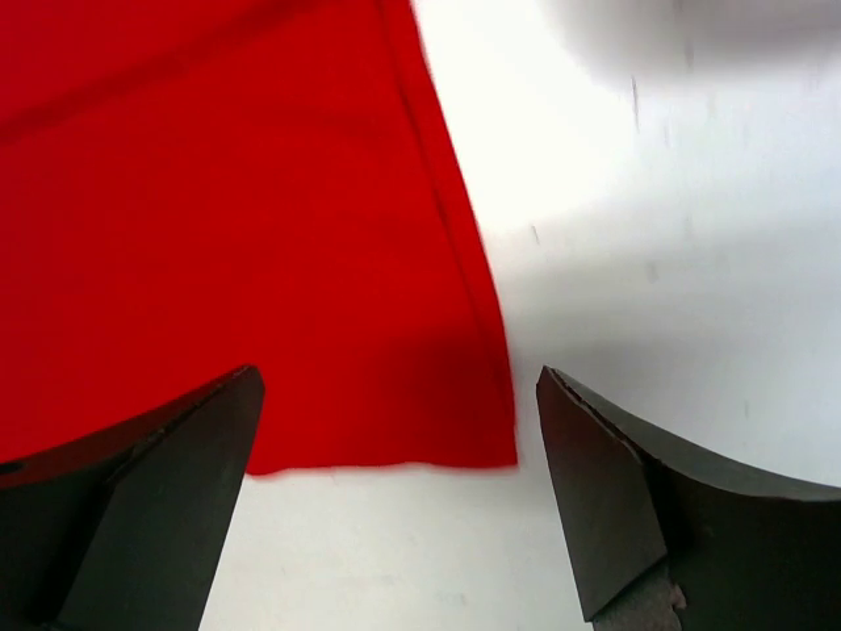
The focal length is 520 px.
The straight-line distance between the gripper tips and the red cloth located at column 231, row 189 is 0.151 m.
